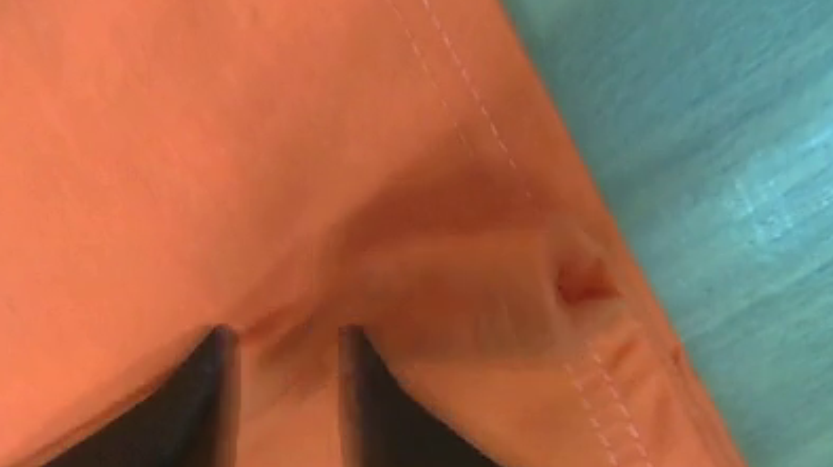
Question: Relative to the gripper, is the orange fabric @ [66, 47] on the left? Answer in JSON.
Answer: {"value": true}

